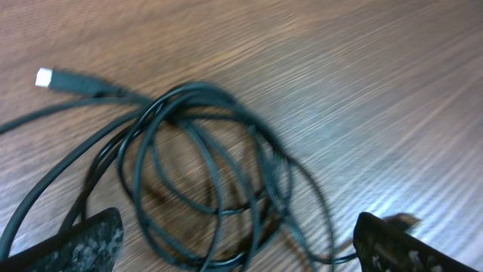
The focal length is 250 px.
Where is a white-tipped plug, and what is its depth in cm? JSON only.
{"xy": [45, 75], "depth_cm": 13.7}
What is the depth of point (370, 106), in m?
0.207
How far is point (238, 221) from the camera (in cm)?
15.5
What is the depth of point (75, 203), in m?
0.131
